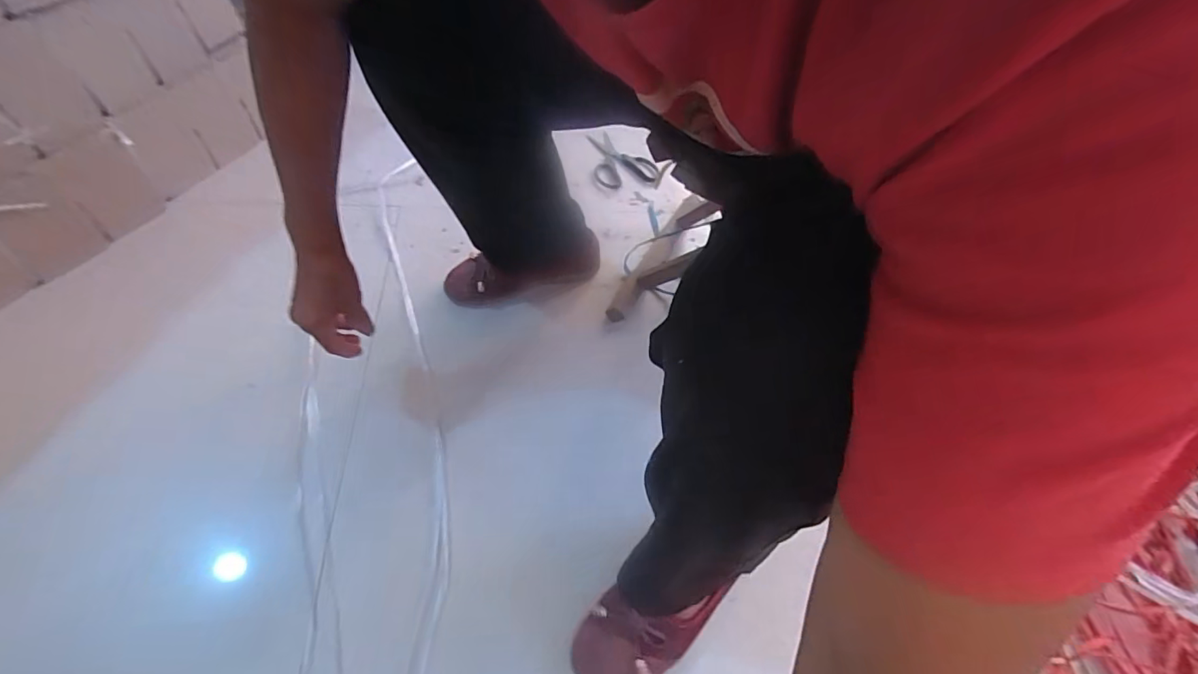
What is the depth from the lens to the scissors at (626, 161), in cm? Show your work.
Edge pixels: (592, 171), (659, 171)
True size across the line of sight ~ 12.9 cm
Apparent size = 659 - 592 = 67 px
Focal length ~ 510 px
Depth = focal length * true size / apparent size = 510 * 12.9 / 67 = 98.2 cm
